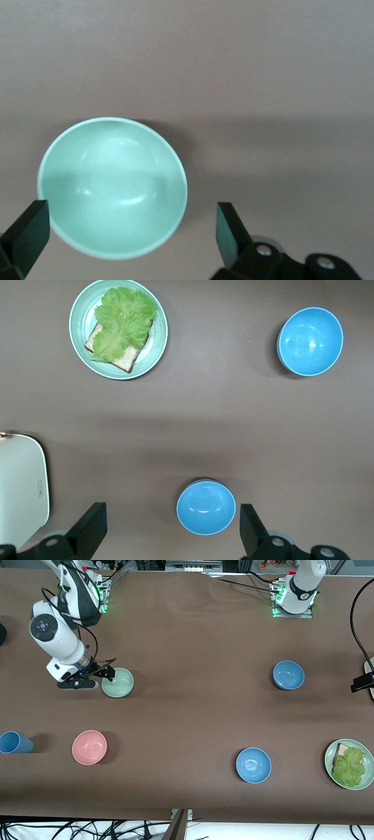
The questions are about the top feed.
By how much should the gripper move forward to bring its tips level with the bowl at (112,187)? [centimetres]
13.9 centimetres.
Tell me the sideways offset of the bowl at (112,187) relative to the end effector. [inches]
1.3 inches to the left.
